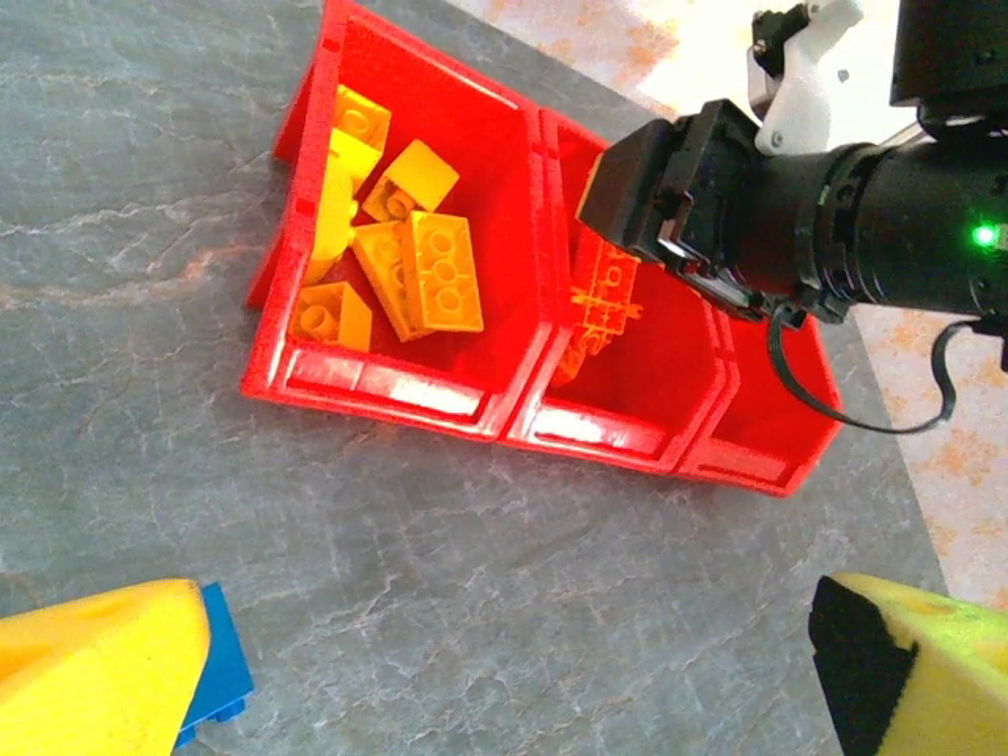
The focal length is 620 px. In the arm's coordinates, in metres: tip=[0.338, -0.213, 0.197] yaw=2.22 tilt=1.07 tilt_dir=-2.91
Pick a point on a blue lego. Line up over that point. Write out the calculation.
Blue lego: pixel (226, 681)
Spot straight below the gripper: (237, 656)
Offset right in the image ≈ -0.002 m
Offset up in the image ≈ -0.008 m
Image right, in the arm's axes = (cos(yaw), sin(yaw)) = (cos(2.22), sin(2.22)) = (-0.605, 0.797)
Image up, in the arm's axes = (-sin(yaw), cos(yaw)) = (-0.797, -0.605)
Move = offset right * image right + offset up * image up = -0.002 * (-0.605, 0.797) + (-0.008) * (-0.797, -0.605) = (0.008, 0.003) m
Target = tip + move = (0.338, -0.213) + (0.008, 0.003) = (0.346, -0.210) m
Distance to move = sqrt(0.008^2 + 0.003^2) = 0.009 m
Lined up before moving (within 0.02 m)? 0.009 < 0.02, so yes
